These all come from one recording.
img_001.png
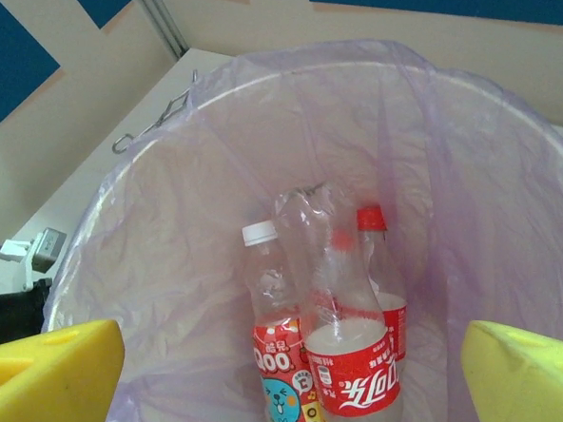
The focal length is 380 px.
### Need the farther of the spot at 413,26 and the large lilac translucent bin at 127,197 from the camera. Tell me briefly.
The spot at 413,26 is further.

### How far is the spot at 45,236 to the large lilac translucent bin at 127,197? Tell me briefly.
Roughly 0.290m in a straight line.

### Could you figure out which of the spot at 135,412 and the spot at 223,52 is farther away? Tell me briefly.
The spot at 223,52 is farther.

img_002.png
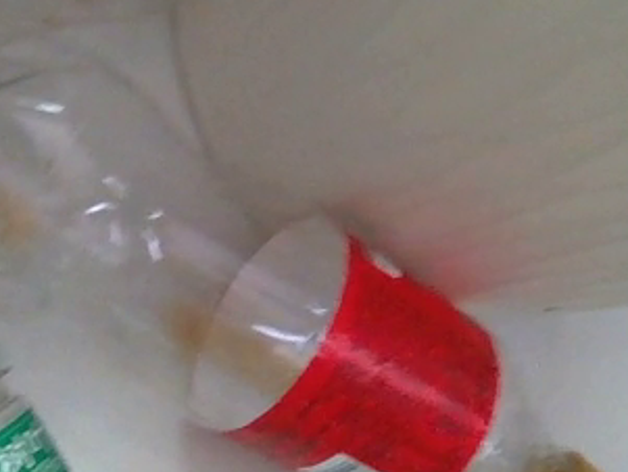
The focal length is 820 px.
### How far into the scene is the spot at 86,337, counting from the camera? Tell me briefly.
The spot at 86,337 sits about 0.235m away.

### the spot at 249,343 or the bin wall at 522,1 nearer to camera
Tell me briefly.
The bin wall at 522,1 is nearer the lens.

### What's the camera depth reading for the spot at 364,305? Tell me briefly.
I'd say 0.219m.

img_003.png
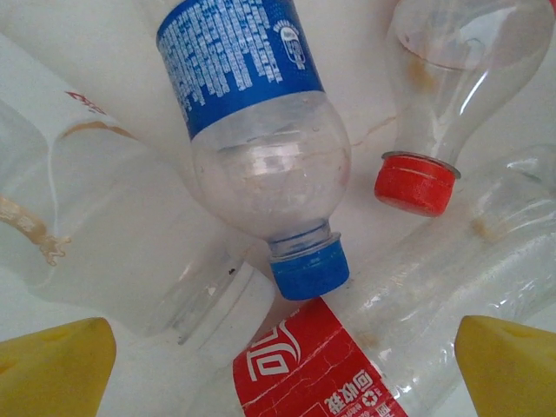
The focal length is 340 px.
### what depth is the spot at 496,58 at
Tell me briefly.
The depth is 0.137m.

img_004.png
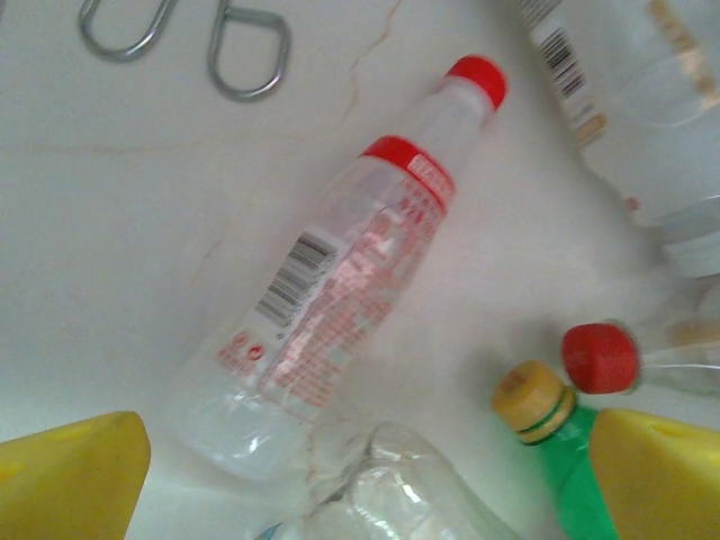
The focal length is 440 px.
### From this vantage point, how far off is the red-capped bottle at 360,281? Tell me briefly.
0.164m from the camera.

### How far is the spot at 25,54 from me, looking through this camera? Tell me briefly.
0.218m or so.

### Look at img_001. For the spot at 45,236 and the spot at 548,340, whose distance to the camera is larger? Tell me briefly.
The spot at 45,236 lies farther out.

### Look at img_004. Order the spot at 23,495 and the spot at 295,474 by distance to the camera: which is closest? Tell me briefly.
Should be the spot at 23,495.

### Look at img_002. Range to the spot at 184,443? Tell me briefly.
It's about 0.250m away.

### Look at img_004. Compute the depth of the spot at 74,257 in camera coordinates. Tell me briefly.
The camera is 0.212m from the spot at 74,257.

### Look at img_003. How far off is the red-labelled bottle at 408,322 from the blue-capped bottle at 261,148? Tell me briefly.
Approximately 0.081m.

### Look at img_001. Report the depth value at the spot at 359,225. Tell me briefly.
Somewhere near 0.337m.

